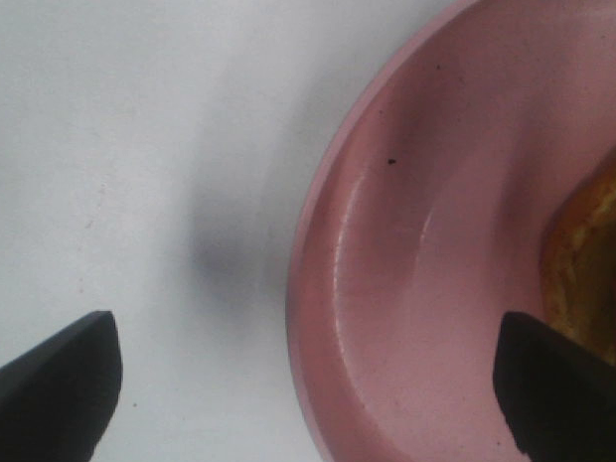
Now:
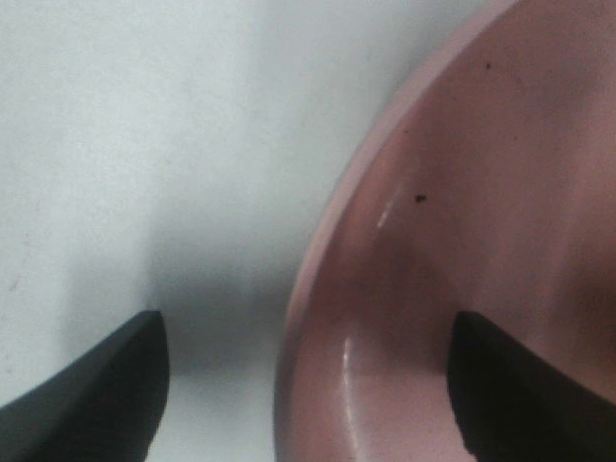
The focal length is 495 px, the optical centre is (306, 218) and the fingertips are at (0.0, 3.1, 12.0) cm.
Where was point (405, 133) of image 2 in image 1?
[378, 111]
